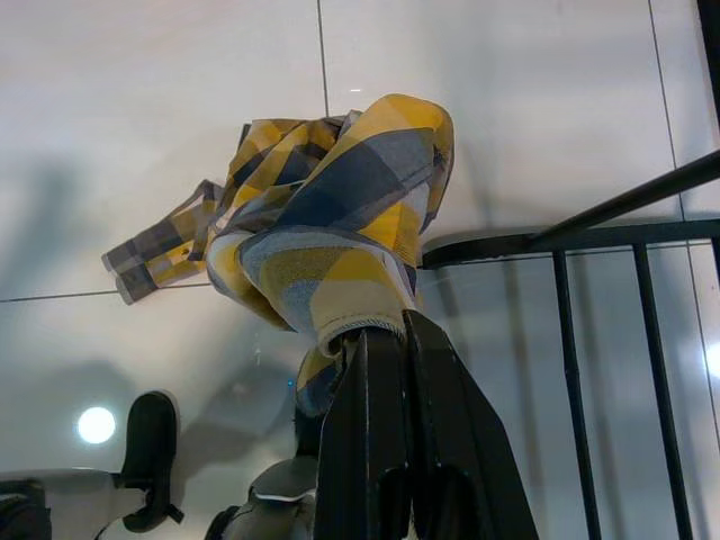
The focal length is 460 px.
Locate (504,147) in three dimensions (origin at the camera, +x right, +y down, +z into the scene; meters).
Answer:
(0.231, -0.184, 0.719)

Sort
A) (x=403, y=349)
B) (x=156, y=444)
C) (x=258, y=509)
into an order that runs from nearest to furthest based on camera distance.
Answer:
(x=403, y=349) → (x=258, y=509) → (x=156, y=444)

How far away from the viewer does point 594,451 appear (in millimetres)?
668

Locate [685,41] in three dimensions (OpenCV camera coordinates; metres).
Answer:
(0.551, -0.375, 0.763)

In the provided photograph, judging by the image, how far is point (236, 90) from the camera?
2.303 ft

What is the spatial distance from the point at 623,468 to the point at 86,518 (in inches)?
27.76

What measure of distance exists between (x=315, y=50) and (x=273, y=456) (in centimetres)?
62.8

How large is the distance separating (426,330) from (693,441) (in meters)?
0.801

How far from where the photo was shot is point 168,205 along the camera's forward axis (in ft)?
2.314

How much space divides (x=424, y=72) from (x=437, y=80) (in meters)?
0.023

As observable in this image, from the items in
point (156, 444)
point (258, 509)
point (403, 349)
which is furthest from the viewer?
point (156, 444)

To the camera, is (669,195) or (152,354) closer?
(669,195)

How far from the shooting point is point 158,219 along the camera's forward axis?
702 mm

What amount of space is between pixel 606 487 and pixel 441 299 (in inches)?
14.40

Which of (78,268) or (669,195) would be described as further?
(78,268)

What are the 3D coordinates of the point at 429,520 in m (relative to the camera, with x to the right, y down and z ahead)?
(0.011, 0.041, 0.071)

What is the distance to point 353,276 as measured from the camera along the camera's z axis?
0.117 meters

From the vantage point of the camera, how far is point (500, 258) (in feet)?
2.299

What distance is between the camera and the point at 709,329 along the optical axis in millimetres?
701

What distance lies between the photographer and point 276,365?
26.84 inches

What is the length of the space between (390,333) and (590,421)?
708 millimetres

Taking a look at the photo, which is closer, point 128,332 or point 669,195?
point 669,195

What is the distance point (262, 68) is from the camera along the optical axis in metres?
0.707
